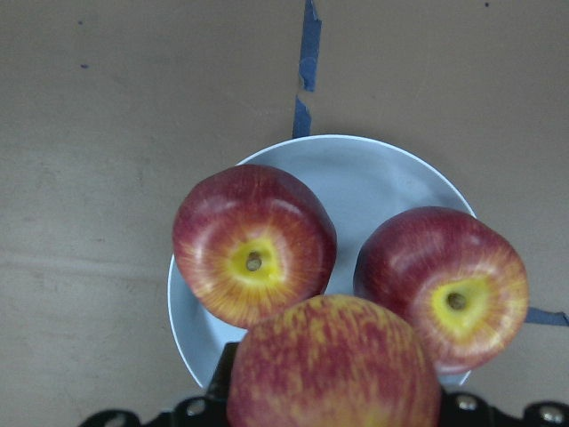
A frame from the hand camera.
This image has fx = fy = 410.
How far back from the lens is the point at <359, 40>, in m? No need to be exact. Format: JSON

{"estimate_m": 0.23}

the point at <284, 207> further than 0.1 meters from cam
Format: JSON

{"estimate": true}

Which of the two, the point at <208, 60> or the point at <436, 401>, is further from the camera? Format: JSON

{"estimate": "point at <208, 60>"}

Would you say the point at <373, 400> or the point at <268, 160> is farther from the camera? Format: JSON

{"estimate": "point at <268, 160>"}

